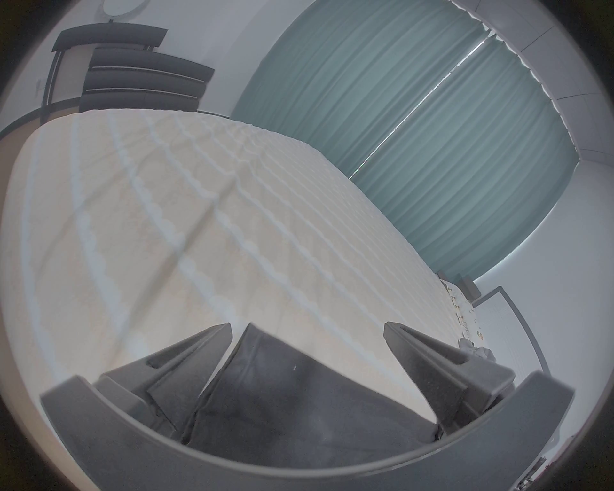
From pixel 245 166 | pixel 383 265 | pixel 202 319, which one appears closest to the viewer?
pixel 202 319

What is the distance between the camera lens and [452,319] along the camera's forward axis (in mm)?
690

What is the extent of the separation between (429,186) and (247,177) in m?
1.54

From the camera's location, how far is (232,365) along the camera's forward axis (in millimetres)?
103

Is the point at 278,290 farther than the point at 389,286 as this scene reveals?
No

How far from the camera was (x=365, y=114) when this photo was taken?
1.17 m

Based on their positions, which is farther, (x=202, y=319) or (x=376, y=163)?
(x=376, y=163)

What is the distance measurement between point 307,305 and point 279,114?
192.3cm

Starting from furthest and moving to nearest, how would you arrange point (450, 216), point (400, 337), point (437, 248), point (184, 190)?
point (437, 248) → point (450, 216) → point (184, 190) → point (400, 337)

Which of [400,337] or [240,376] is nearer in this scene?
[400,337]

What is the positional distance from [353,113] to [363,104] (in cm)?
12.4

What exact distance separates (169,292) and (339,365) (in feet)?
0.64

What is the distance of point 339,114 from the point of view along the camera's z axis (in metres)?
1.25

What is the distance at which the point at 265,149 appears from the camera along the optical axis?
1.522ft

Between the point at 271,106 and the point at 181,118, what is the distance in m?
1.65

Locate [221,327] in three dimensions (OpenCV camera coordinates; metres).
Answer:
(-0.049, 0.047, 0.084)

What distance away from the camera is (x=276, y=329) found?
0.16 meters

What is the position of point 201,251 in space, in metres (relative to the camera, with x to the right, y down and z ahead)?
(-0.110, 0.006, 0.158)

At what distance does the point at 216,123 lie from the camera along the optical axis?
37.0 centimetres

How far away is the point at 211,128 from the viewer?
333 mm

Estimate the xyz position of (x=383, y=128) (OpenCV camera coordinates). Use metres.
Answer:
(0.668, -1.005, 1.167)

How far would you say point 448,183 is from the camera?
111.5 cm

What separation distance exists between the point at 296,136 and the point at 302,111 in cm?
26.2
